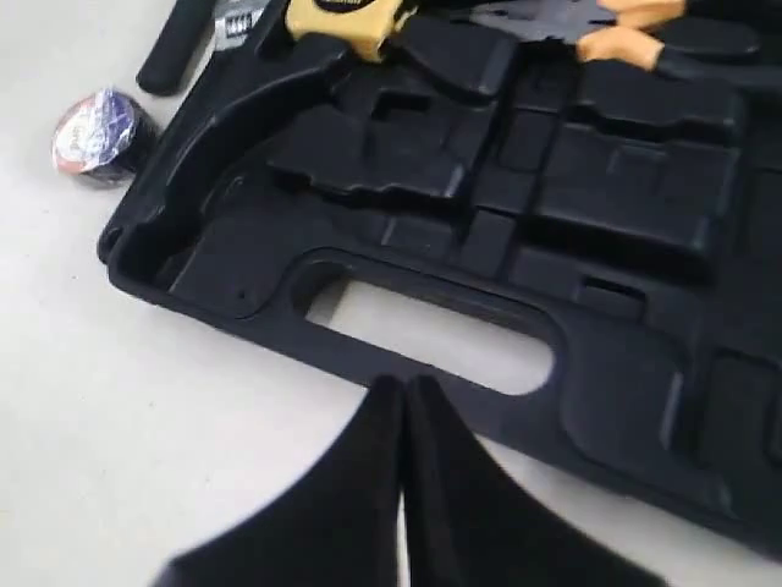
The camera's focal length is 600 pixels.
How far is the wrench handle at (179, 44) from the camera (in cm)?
35.1
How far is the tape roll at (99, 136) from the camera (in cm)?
31.6
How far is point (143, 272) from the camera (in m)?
0.256
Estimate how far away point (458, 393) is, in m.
0.189
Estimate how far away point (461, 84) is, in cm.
24.6
